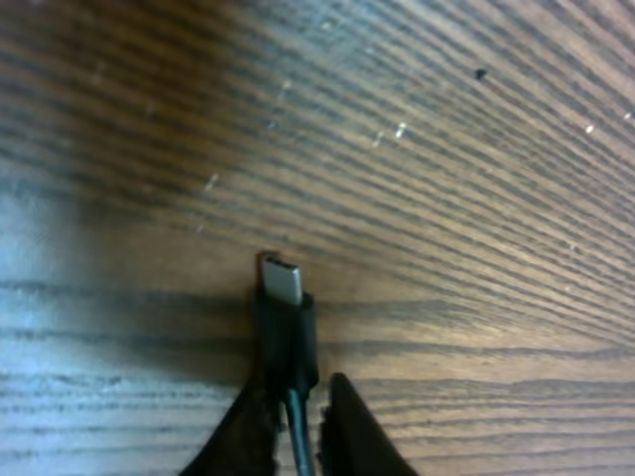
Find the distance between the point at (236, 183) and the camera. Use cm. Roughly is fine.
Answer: 7 cm
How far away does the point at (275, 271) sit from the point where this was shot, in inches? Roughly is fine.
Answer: 3 in
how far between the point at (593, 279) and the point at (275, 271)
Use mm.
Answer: 86 mm
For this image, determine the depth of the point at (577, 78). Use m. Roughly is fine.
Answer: 0.08 m
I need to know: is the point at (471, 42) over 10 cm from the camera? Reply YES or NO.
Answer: NO
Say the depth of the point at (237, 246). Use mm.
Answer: 77 mm
